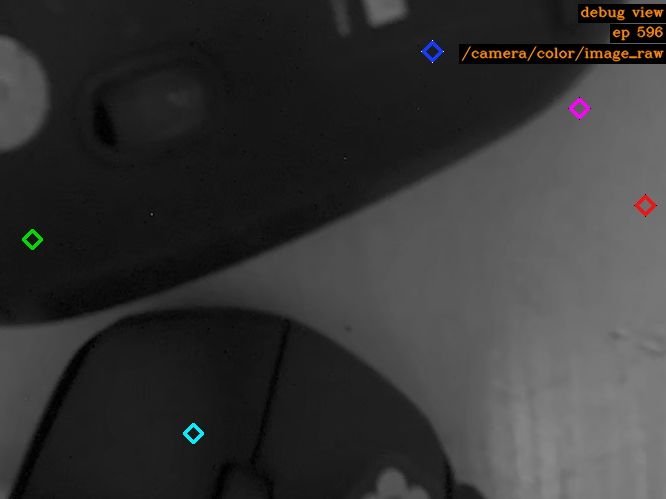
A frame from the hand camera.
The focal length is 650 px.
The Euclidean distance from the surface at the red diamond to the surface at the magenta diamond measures 1.6 cm.
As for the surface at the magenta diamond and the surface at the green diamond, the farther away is the surface at the magenta diamond.
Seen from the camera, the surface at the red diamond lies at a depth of 9.7 cm.
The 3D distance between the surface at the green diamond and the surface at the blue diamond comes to 4.4 cm.
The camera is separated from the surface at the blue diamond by 6.3 cm.
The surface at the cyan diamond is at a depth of 8.6 cm.
